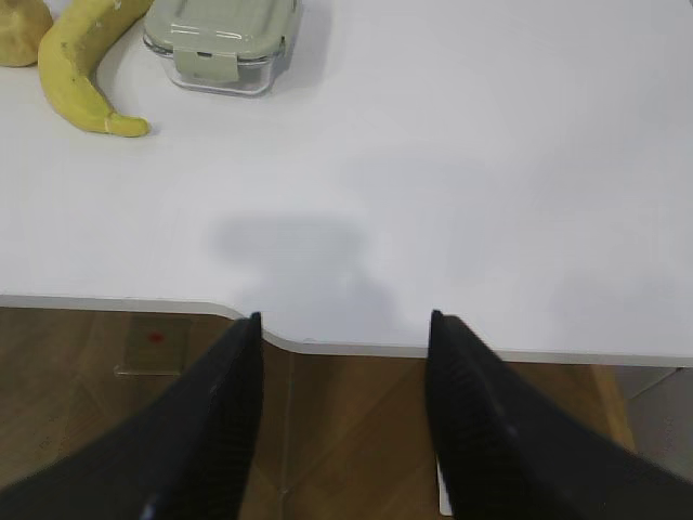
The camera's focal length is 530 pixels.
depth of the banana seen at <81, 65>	40.0 centimetres
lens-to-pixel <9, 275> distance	33.0 centimetres
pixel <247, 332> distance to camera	10.7 centimetres
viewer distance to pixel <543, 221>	39.1 centimetres
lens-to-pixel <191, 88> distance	43.4 centimetres
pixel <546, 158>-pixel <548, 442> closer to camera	pixel <548, 442>
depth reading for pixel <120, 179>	37.8 centimetres
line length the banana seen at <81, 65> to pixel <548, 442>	42.8 centimetres
